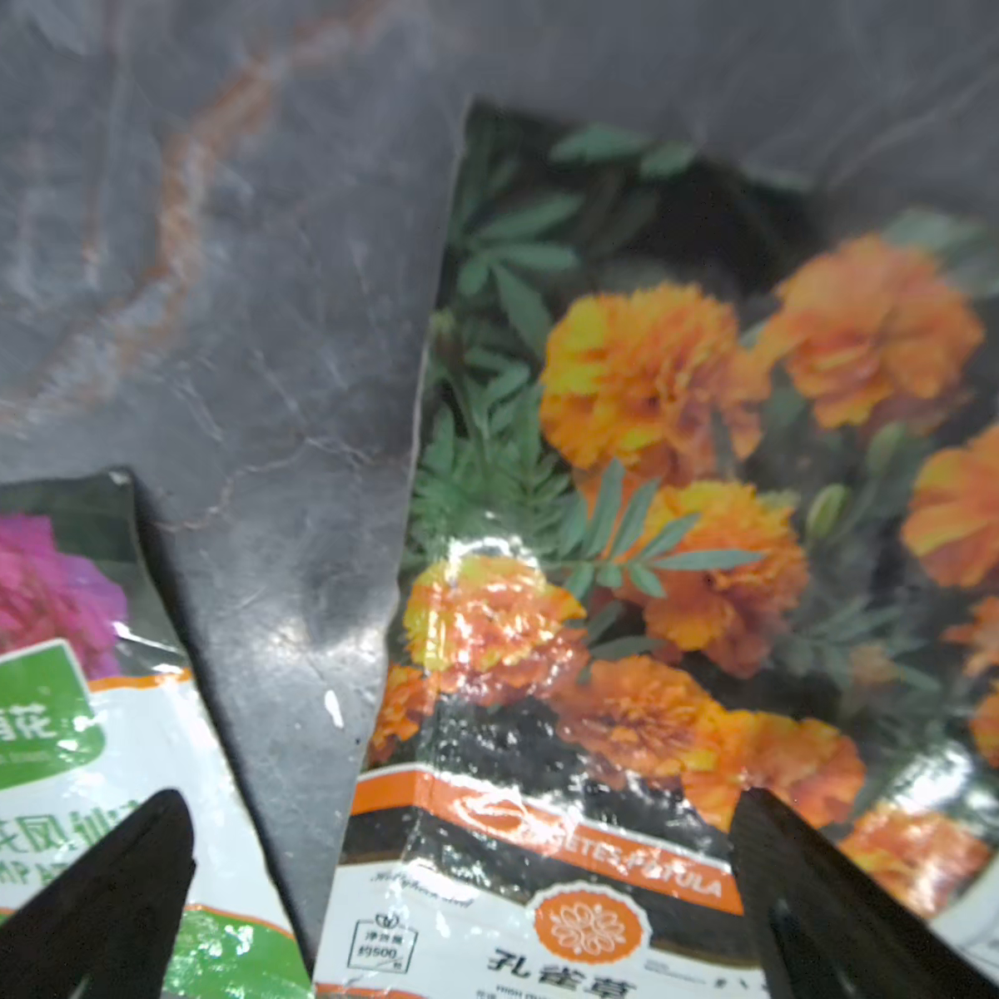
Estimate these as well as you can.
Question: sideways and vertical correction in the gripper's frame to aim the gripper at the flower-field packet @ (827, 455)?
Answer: The gripper should go 52 mm right and 57 mm up.

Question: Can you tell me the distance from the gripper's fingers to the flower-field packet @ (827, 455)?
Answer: Distance from the fingertips to the flower-field packet @ (827, 455): 78 mm.

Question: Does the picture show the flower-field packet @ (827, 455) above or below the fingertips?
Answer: The flower-field packet @ (827, 455) appears above the fingertips in the picture.

